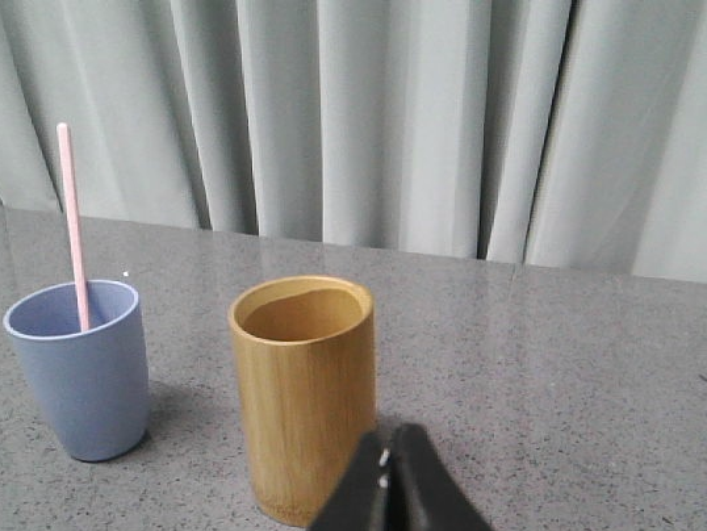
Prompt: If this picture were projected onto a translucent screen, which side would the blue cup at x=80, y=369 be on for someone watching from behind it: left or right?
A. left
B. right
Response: B. right

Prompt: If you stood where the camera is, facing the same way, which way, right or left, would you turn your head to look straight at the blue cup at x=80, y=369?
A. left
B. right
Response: A. left

